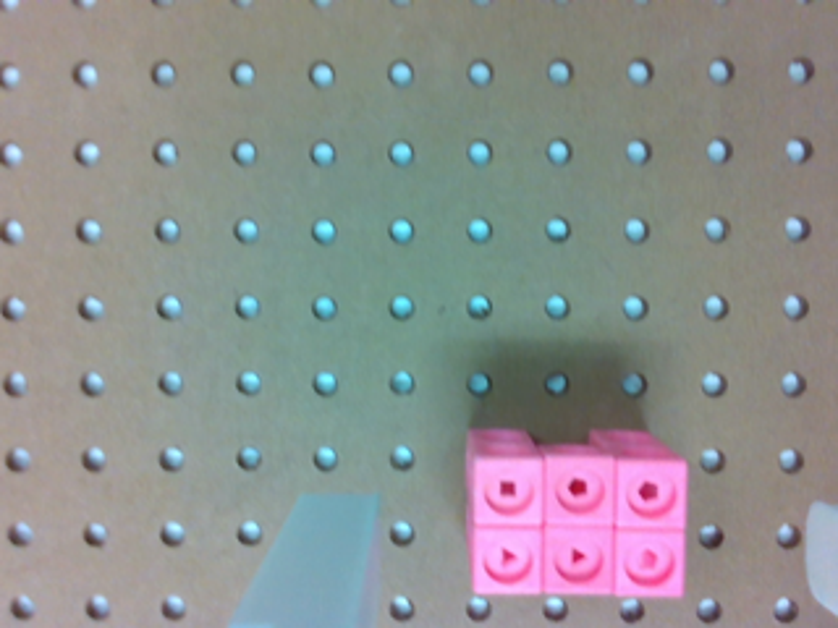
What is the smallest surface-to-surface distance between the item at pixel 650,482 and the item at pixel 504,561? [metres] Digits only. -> 0.021
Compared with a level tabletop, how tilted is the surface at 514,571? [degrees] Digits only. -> 9
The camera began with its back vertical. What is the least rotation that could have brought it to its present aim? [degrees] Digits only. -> 87
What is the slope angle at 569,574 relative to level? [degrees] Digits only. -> 2
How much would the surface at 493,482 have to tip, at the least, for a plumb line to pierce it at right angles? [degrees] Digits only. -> 11
